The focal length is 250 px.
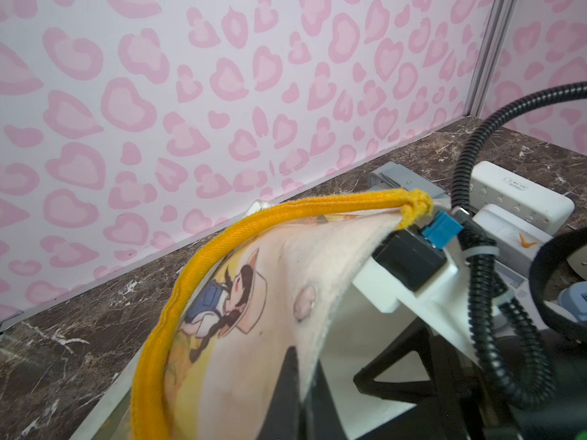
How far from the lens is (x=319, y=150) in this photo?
570 millimetres

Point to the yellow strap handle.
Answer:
(224, 244)

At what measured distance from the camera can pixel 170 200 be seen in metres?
0.491

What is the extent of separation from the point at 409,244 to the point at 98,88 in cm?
45.4

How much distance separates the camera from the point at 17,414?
34.5cm

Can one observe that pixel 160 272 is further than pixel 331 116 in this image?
No

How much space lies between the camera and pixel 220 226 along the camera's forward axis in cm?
54.0

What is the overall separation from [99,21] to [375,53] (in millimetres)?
462

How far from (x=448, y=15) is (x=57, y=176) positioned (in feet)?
2.615

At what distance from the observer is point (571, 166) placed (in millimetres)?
466

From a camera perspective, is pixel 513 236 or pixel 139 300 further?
pixel 139 300

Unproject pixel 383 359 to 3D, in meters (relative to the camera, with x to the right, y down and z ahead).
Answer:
(0.072, 0.105, 0.195)

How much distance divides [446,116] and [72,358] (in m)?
0.948

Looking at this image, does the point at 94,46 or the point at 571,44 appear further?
the point at 571,44

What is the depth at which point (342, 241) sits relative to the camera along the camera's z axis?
103mm

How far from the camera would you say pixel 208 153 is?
47.2cm

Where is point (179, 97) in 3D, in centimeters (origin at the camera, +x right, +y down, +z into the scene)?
(-18.4, -18.8, 40.7)

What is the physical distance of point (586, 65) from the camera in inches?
18.72
